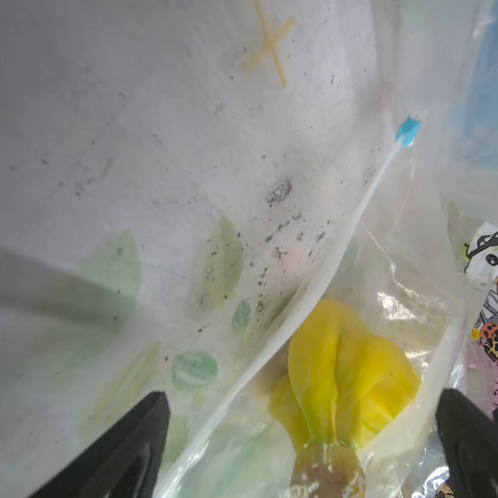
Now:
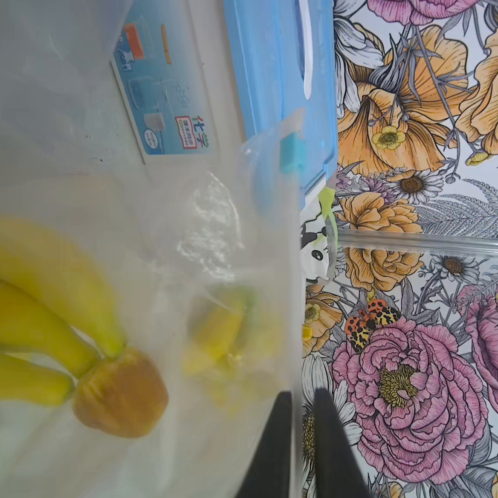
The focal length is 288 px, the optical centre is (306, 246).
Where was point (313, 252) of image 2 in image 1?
[488, 256]
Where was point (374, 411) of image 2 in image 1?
out of view
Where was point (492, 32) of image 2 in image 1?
out of view
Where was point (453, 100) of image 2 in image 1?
out of view
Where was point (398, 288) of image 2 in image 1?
out of view
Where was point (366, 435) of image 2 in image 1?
hidden
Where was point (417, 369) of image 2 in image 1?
out of view
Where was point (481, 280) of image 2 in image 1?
out of view
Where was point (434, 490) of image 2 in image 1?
out of view
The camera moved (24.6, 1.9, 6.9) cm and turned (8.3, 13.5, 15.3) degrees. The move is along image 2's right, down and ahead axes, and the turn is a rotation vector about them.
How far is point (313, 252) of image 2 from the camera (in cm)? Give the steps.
Same point in image 1: (488, 256)
Lens distortion: small
Corrected for the turn = (488, 256) rotated by (-8.3, -13.5, -15.3) degrees = (407, 259)
Parallax in x = 407 - 313 = 94 px
Pixels from centre = 407 - 306 = 101 px
Depth = (focal length * move right - pixels from centre * move ahead) / parallax = (288 * 24.6 - 101 * 6.9) / 94 = (7084.8 - 696.9) / 94 = 6387.9 / 94 = 68.0 cm
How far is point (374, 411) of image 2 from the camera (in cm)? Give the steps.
Same point in image 1: out of view, so can't triangulate
Depth: about 70.3 cm
